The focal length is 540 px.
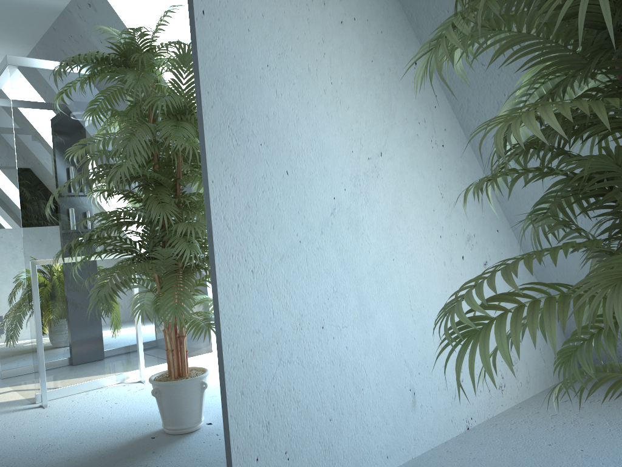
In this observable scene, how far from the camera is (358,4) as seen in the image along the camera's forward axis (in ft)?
6.50

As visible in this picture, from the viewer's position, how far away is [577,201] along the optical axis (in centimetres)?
110

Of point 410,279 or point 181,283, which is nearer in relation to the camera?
point 181,283

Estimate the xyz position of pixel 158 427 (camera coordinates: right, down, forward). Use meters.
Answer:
(-0.40, 0.51, 1.42)

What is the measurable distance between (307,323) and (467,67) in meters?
1.22

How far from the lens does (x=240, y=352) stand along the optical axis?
1.57m

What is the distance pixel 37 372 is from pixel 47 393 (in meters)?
0.05

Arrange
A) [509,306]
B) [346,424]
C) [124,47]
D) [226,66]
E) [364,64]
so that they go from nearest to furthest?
[124,47] → [226,66] → [346,424] → [364,64] → [509,306]

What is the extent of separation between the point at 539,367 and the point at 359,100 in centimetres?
167

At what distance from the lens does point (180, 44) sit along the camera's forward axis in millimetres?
1521

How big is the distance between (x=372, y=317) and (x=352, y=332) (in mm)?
116

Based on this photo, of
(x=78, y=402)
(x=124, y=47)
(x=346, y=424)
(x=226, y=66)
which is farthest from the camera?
(x=346, y=424)

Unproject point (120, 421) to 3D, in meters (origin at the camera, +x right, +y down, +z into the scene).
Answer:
(-0.48, 0.47, 1.35)

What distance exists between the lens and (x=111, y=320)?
1354 millimetres

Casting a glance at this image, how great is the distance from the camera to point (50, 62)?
1.29 m

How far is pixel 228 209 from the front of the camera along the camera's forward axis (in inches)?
61.9

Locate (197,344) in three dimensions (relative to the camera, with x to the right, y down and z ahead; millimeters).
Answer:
(-316, 309, 1503)

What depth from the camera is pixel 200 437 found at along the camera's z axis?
4.90ft

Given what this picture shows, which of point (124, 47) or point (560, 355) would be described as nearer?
point (560, 355)

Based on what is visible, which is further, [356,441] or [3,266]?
[356,441]

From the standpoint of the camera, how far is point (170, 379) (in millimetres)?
1447

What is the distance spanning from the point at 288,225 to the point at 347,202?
0.91ft

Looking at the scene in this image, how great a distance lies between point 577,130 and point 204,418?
118 cm
